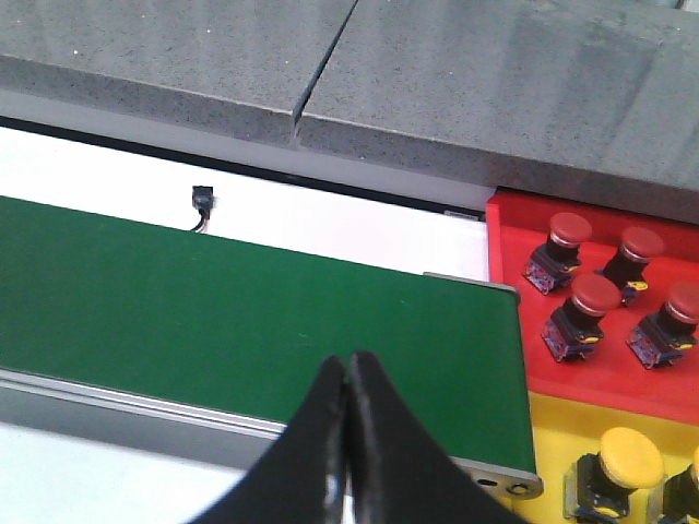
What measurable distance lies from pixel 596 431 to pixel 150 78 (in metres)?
0.52

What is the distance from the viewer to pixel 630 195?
21.21 inches

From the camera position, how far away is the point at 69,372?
1.101 feet

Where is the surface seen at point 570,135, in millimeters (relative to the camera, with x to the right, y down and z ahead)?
(237, -120, 572)

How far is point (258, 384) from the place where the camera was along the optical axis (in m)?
0.34

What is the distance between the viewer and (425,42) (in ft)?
2.35

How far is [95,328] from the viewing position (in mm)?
362

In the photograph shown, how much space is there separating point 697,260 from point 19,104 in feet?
2.51

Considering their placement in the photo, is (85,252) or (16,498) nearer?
(16,498)

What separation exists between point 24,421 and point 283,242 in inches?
10.36

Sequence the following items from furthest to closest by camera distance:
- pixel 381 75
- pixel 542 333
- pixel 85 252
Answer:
pixel 381 75, pixel 542 333, pixel 85 252

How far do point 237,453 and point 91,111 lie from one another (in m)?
0.43

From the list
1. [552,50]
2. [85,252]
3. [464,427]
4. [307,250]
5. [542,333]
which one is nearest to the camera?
[464,427]

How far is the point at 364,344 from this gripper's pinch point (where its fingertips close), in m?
0.26

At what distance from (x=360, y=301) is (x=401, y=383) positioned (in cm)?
7.4

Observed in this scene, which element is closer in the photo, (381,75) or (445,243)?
(445,243)

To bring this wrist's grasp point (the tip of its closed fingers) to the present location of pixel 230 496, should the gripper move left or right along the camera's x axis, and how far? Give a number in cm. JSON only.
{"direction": "left", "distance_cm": 1.7}

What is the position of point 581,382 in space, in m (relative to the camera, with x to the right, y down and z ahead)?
(0.198, 0.111, 0.454)

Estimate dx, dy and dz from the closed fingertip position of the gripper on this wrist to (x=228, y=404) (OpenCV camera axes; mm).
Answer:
(-75, 63, 216)

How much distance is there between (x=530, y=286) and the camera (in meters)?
0.53

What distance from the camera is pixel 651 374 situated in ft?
1.54

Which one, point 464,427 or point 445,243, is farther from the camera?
point 445,243

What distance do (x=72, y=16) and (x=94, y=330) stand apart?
0.46 meters

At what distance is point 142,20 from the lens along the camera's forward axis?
659mm

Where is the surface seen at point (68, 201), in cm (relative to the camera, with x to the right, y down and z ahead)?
(-28.4, -4.9, 55.4)

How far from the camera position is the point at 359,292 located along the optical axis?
41.2cm

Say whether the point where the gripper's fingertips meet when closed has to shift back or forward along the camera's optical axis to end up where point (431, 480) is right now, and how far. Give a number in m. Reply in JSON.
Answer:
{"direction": "back", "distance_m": 0.048}
